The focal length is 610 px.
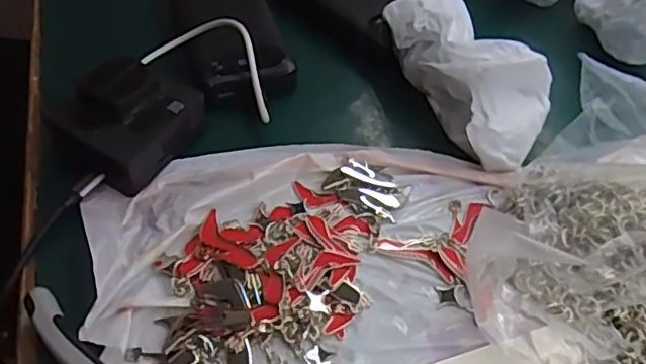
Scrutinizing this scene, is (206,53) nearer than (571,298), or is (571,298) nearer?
(571,298)

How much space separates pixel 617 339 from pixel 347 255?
0.14 meters

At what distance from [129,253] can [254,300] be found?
0.254 ft

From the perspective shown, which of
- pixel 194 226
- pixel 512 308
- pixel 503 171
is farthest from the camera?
pixel 503 171

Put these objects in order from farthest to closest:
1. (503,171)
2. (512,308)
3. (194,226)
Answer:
(503,171) → (194,226) → (512,308)

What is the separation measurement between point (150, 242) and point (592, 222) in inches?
9.85

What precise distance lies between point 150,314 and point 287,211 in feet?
0.33

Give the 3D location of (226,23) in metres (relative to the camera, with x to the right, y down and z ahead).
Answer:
(-0.065, -0.107, 0.407)

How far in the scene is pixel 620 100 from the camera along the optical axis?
1.336 ft

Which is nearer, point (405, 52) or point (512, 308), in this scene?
point (512, 308)

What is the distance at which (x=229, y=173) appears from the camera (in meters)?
0.39

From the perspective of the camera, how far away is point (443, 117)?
43.2 centimetres

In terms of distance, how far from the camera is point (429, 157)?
0.41 m

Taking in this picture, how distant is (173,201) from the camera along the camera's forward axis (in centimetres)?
37.3

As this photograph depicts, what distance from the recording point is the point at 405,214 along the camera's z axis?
38.2 centimetres

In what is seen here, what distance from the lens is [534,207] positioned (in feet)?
1.22

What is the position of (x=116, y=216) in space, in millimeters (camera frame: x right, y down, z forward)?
(-125, 21, 368)

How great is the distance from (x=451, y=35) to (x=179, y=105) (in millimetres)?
183

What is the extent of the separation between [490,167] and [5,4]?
94.9 cm

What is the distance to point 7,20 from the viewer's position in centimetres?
104.7

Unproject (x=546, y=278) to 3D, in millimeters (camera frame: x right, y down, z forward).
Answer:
(124, 53, 349)

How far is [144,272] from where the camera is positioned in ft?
1.13
